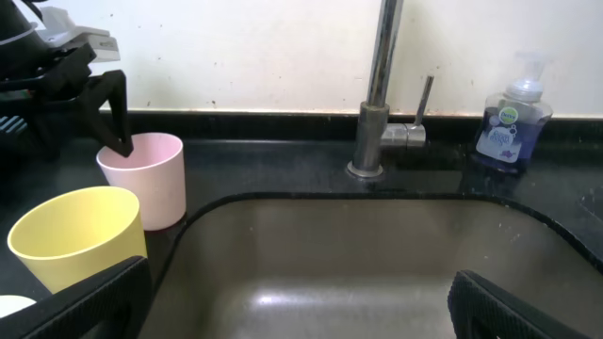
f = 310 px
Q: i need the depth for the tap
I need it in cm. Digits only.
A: 40.0
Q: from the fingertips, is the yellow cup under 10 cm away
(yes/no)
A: No
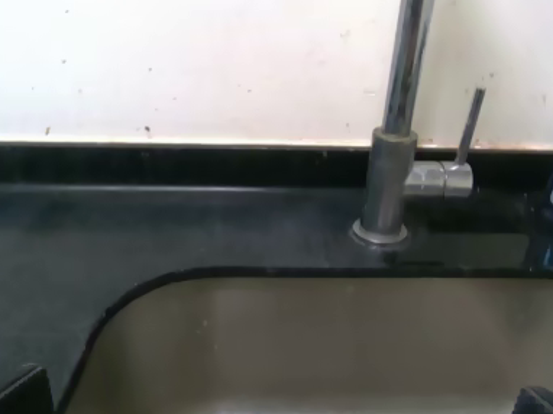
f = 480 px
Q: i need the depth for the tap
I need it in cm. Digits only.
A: 40.0
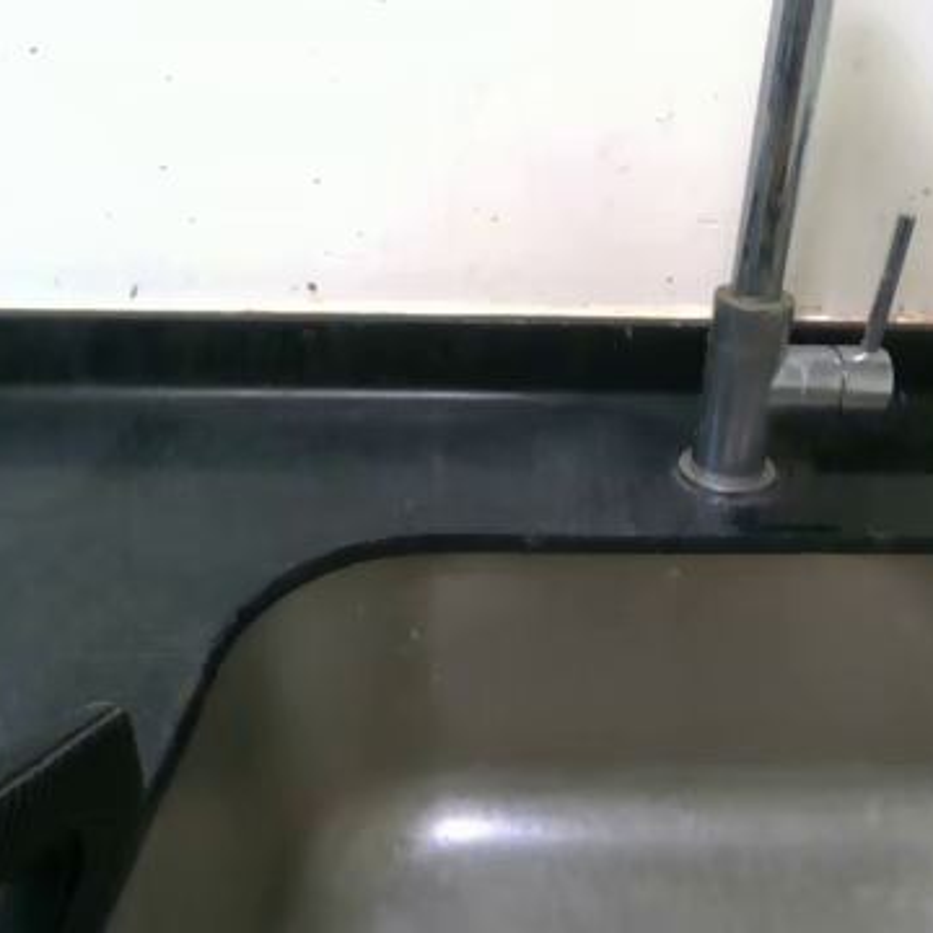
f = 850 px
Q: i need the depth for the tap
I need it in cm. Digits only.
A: 40.2
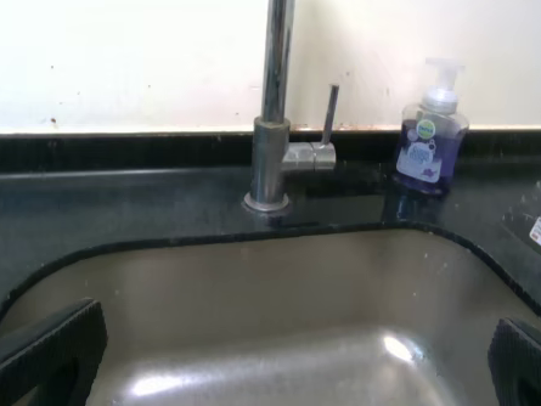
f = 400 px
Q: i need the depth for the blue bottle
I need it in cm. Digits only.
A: 48.2
